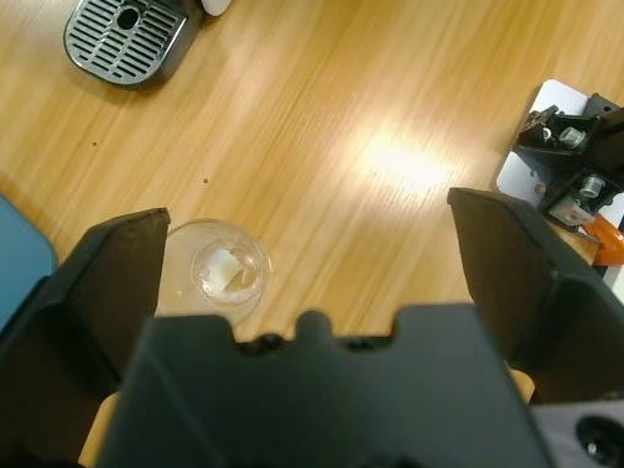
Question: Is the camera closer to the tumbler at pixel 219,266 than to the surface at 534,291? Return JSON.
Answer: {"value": false}

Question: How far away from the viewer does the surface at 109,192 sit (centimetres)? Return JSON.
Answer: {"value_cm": 30.5}

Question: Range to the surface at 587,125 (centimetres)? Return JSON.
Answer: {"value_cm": 28.7}

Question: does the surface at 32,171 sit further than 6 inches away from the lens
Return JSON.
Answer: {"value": true}

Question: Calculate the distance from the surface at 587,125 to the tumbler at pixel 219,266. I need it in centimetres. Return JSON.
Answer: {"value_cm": 31.1}

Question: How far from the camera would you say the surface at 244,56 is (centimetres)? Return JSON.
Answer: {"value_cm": 31.8}

